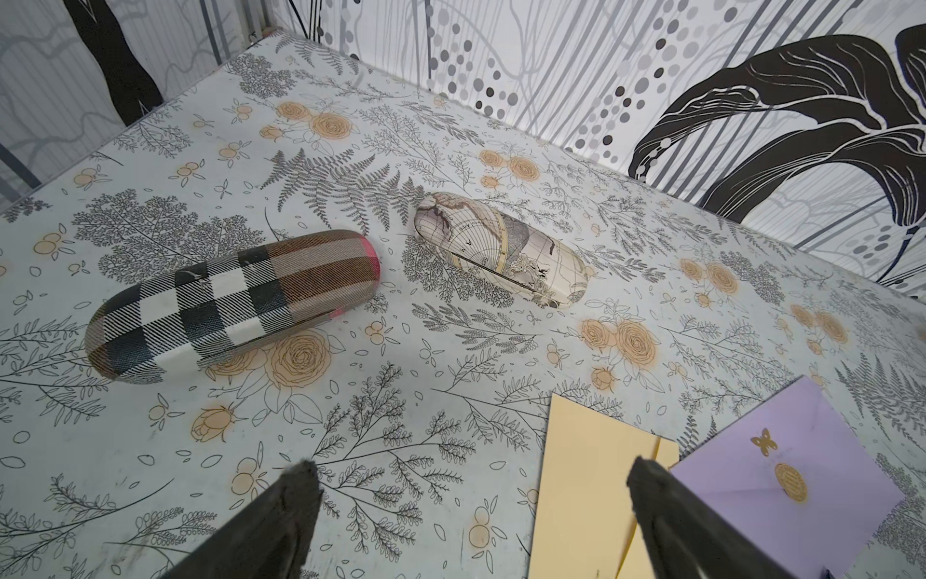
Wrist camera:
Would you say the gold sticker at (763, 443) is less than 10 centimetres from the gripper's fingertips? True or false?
False
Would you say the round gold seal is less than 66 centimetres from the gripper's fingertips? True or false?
True
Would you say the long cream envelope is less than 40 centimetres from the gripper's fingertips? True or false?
True
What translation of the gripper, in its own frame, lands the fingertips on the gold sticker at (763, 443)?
25.5 centimetres to the right, then 14.9 centimetres down, then 13.3 centimetres forward
